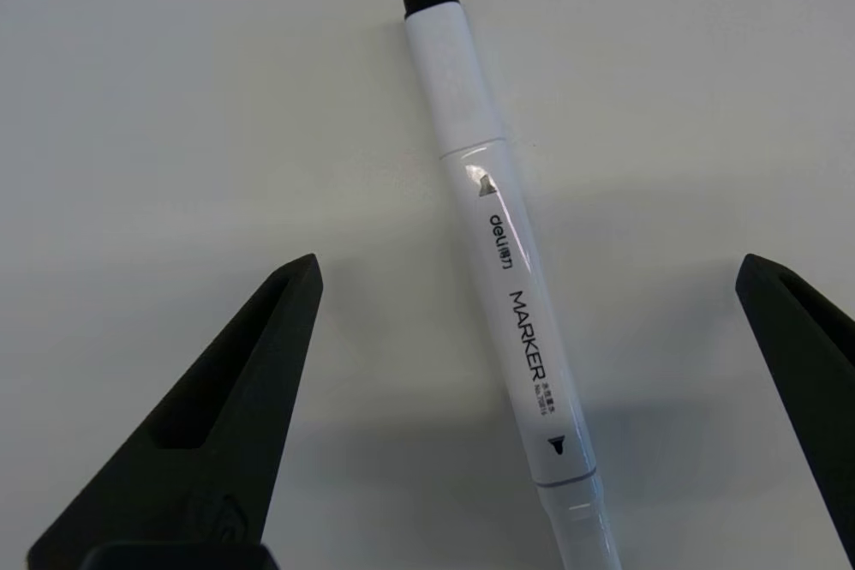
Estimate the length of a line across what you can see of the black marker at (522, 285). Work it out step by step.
Physical span ≈ 1.6 cm
Endpoints: (480, 297), (546, 279)
Span in the image = √((546 − 480)² + (297 − 279)²) = 68 px
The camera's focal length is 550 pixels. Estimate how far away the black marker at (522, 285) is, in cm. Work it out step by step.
Depth = focal length × physical span / span in the image = 550 × 1.6 / 68 = 12.9 cm
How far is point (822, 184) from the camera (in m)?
0.135
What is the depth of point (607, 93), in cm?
13.5
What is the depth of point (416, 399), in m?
0.145
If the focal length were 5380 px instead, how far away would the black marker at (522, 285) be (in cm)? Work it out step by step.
Depth = focal length × physical span / span in the image = 5380 × 1.6 / 68 = 126.6 cm
